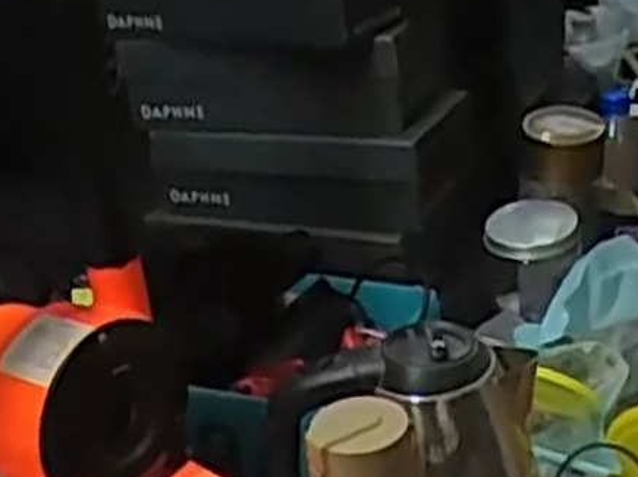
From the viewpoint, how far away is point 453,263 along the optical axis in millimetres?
1160

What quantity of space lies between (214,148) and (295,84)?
0.461 feet

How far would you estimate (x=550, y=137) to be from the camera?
120.5 centimetres

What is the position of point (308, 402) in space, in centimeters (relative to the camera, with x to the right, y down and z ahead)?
(-0.7, 11.9, 84.2)

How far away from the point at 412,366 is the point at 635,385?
28.5 cm

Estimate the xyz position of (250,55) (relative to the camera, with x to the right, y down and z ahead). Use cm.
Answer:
(-6.3, -16.7, 105.6)

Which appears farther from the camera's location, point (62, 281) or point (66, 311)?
point (62, 281)

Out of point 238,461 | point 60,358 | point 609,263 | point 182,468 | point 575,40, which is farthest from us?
point 575,40

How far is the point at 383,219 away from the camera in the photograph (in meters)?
1.150

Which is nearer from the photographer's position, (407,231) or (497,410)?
(497,410)

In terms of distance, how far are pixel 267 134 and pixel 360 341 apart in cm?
24.2

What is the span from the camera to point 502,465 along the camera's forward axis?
0.886 meters

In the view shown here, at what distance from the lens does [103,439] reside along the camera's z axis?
0.747 m

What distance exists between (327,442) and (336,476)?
0.022 m

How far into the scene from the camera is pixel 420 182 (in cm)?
110.9

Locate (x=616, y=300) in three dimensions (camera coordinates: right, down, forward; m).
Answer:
(0.285, 0.059, 1.109)

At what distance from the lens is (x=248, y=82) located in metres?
1.081

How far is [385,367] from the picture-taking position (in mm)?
832

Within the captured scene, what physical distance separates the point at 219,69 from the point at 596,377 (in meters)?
0.447

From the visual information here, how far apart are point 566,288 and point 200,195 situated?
0.379m

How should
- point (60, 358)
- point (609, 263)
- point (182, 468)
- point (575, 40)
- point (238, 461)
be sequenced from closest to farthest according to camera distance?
point (60, 358) → point (182, 468) → point (238, 461) → point (609, 263) → point (575, 40)

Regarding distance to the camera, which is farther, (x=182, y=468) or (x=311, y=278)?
(x=311, y=278)

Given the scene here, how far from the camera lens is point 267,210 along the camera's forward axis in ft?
3.876
